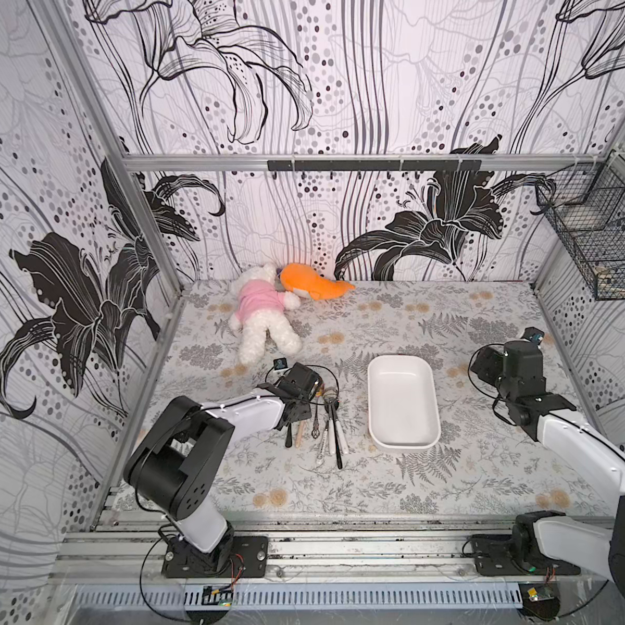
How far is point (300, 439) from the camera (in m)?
0.908
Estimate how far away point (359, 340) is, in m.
1.100
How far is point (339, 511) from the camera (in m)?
0.812
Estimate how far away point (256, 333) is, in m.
1.052
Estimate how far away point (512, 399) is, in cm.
66.6
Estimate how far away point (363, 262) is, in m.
1.214
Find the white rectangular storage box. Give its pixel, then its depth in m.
(402, 411), 0.944 m
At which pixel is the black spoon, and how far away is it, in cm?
(335, 442), 90.0 cm
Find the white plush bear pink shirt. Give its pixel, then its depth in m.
(260, 309), 1.049 m
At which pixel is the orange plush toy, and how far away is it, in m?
(300, 277), 1.169 m
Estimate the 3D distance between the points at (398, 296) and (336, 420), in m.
0.470
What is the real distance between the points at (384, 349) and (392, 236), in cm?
33.7
